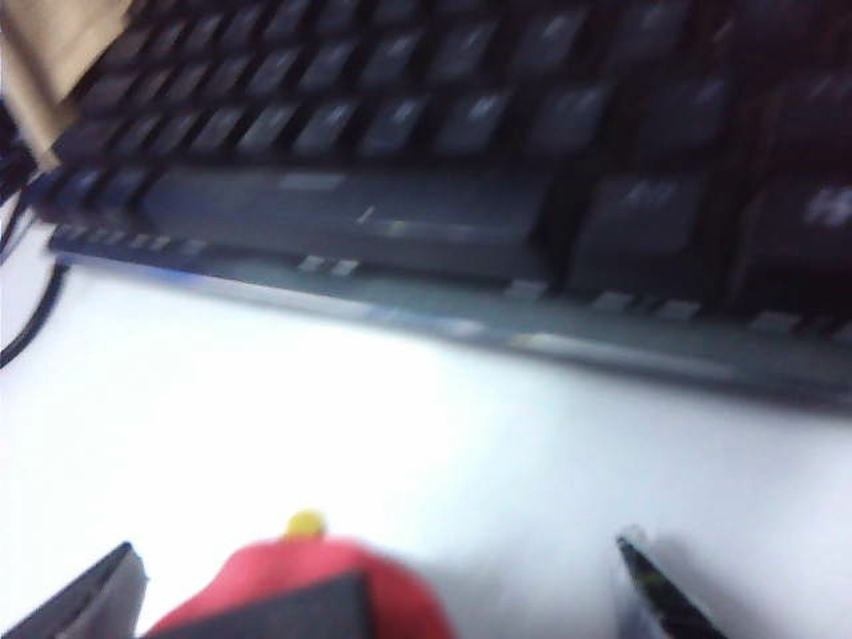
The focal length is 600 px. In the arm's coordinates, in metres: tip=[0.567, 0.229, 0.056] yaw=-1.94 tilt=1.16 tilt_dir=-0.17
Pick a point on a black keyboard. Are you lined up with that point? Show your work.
Black keyboard: pixel (439, 160)
Spot straight below the gripper: (437, 577)
Gap right in the image ≈ 0.015 m
Gap up in the image ≈ 0.069 m
Image right, in the arm's axes = (cos(yaw), sin(yaw)) = (cos(-1.94), sin(-1.94)) = (-0.361, -0.933)
Image up, in the arm's axes = (-sin(yaw), cos(yaw)) = (0.933, -0.361)
Move = gap right × image right + gap up × image up = 0.015 × (-0.361, -0.933) + 0.069 × (0.933, -0.361) = (0.059, -0.039) m
New position = tip + move = (0.567, 0.229) + (0.059, -0.039) = (0.626, 0.190) m
Length of the move = √(0.059² + (-0.039)²) = 0.071 m
Lined up (within 0.02 m)? 0.071 ≥ 0.02, so no
